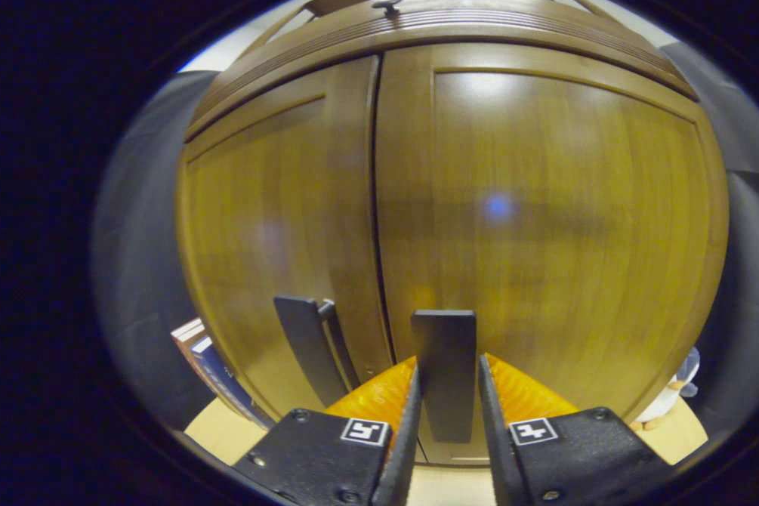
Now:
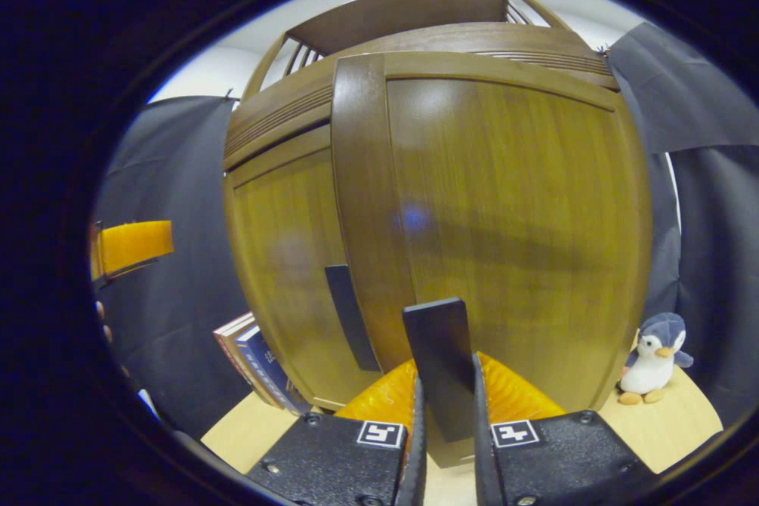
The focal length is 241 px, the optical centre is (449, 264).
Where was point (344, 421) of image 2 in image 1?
on the gripper
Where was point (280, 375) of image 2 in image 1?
[240, 390]
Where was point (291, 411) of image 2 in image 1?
[258, 425]
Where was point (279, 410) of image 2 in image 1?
[247, 421]
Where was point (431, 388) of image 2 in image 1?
on the gripper
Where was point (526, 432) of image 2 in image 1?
on the gripper
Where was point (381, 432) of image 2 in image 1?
on the gripper
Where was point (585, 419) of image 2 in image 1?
on the gripper
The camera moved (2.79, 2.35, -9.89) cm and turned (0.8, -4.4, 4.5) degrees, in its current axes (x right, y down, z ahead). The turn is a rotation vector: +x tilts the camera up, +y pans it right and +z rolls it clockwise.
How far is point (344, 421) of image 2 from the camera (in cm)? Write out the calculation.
Same point in image 1: it moves with the camera, so can't triangulate
Depth ≈ 6.7 cm
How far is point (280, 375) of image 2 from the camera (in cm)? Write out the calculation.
Same point in image 1: (240, 390)
Lens distortion: too large to triangulate
Depth ≈ 38.0 cm
